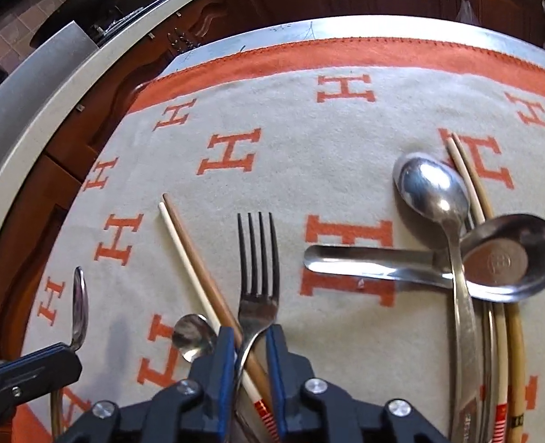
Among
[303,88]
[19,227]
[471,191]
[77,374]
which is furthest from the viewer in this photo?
[19,227]

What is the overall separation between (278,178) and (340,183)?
40 mm

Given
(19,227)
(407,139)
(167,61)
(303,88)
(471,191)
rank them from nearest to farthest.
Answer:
(471,191)
(407,139)
(303,88)
(19,227)
(167,61)

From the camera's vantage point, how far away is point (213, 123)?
229mm

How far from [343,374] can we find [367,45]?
11.63 inches

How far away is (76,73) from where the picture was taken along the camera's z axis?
29.5 centimetres

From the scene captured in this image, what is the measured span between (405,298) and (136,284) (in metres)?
0.163

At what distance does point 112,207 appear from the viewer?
8.74 inches

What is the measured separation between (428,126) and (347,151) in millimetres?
64

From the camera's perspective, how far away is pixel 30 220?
10.64 inches

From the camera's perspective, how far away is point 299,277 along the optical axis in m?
0.134

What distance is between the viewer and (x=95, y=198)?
0.797 ft

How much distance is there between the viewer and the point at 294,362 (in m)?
0.087

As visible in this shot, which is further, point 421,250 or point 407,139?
point 407,139

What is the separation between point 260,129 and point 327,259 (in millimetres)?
123

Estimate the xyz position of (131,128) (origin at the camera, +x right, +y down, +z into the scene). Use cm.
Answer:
(-16.9, -12.2, 29.4)

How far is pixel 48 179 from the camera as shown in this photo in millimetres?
295

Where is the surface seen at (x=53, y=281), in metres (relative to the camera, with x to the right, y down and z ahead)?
(-0.221, 0.052, 0.207)

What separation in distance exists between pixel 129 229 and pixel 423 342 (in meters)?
0.210

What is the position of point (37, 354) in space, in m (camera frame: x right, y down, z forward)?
(-0.113, 0.060, 0.084)

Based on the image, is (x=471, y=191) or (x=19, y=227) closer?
(x=471, y=191)

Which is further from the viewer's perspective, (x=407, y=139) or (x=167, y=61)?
(x=167, y=61)

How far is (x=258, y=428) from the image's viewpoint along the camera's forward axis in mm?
99
